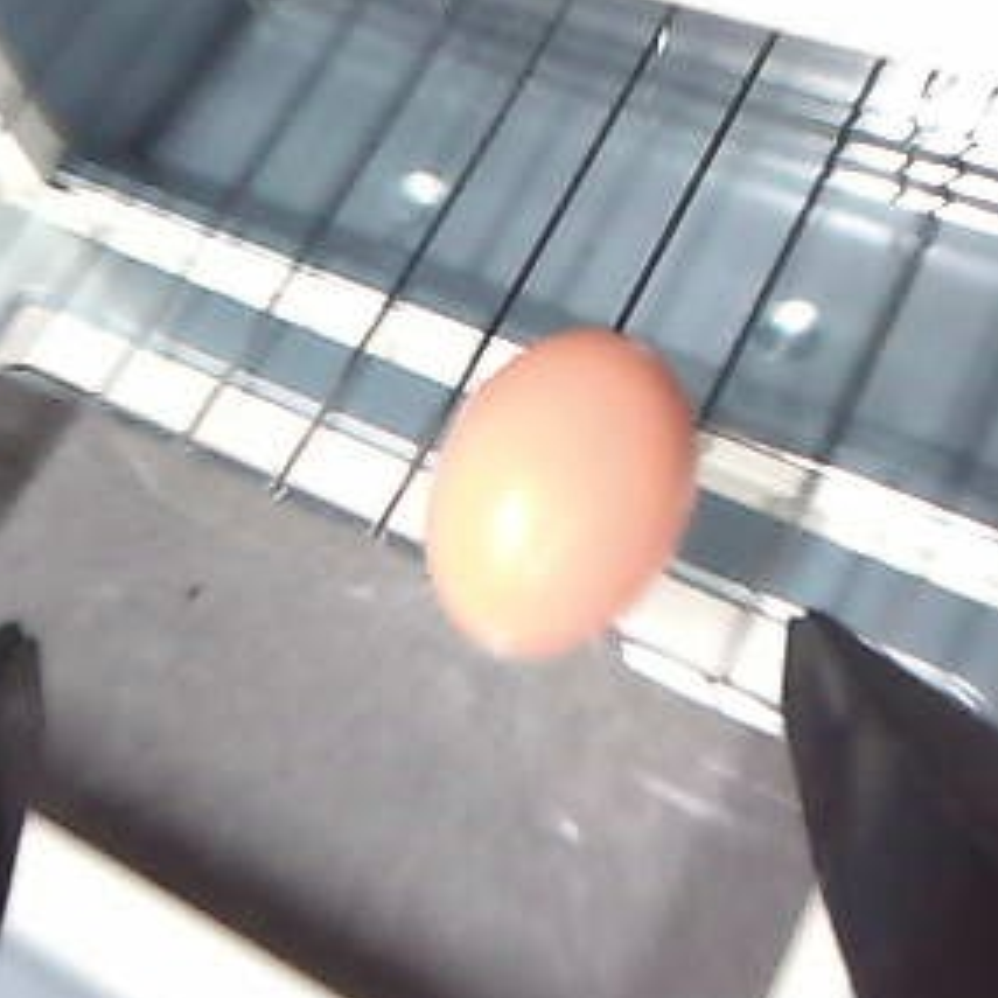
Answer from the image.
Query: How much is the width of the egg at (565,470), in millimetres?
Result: 59 mm
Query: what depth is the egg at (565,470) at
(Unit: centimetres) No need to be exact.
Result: 28 cm
